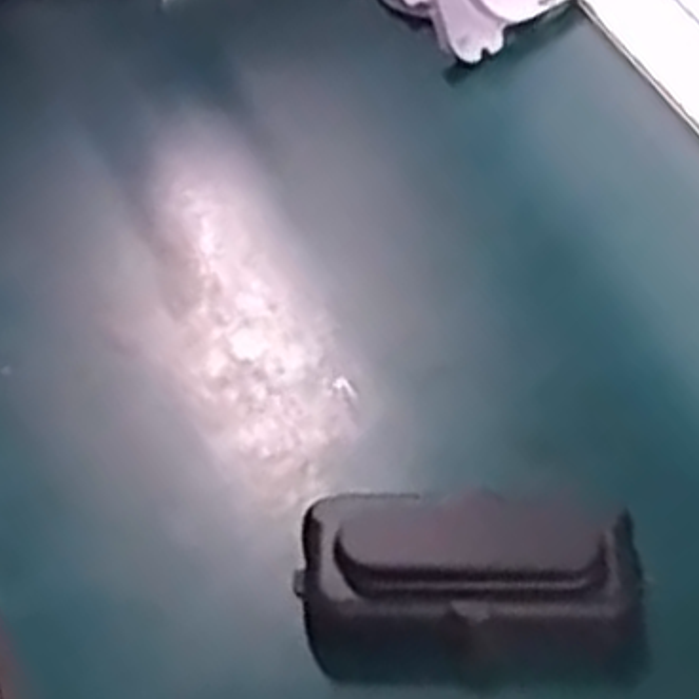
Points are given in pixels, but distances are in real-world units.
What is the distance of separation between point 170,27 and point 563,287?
24.6 cm

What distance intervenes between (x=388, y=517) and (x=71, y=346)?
0.554 ft

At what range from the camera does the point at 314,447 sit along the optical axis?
1.633 feet

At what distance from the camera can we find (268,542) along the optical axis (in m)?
0.478

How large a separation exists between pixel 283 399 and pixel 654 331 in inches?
5.99

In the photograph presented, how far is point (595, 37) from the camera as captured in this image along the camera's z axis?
63.5cm

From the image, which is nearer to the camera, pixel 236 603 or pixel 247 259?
pixel 236 603

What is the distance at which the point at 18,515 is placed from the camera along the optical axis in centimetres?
50.2

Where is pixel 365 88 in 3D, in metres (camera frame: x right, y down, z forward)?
(0.007, -0.121, 0.629)

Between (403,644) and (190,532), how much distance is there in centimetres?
9.2

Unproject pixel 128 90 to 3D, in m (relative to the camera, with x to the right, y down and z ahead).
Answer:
(-0.106, -0.124, 0.652)

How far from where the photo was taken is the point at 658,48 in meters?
0.631

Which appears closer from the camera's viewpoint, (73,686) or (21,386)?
(73,686)

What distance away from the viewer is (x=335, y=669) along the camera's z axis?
44.1 centimetres

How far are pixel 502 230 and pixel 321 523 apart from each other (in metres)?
0.176

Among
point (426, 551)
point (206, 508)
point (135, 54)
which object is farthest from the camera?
point (135, 54)

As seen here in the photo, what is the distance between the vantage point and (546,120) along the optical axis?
614 millimetres

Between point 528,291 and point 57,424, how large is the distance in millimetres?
192

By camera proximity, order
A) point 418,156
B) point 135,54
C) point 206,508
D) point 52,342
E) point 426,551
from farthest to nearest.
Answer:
point 135,54 > point 418,156 > point 52,342 > point 206,508 > point 426,551

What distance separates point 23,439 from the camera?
0.523m

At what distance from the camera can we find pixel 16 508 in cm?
50.3

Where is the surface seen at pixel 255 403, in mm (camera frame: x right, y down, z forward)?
(-35, 20, 512)
